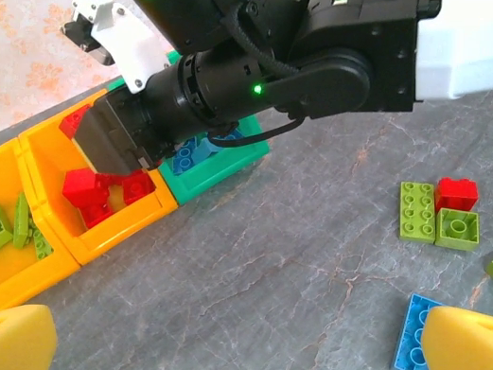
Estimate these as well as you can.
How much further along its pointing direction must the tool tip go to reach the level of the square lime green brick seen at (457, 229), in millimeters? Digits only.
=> 233
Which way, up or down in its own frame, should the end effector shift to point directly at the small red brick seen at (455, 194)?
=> down
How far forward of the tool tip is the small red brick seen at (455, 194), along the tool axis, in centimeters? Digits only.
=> 24.5
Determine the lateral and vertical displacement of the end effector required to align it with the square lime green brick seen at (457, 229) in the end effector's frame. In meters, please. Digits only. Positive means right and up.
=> 0.210, -0.120
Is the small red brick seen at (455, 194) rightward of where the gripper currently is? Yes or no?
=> yes
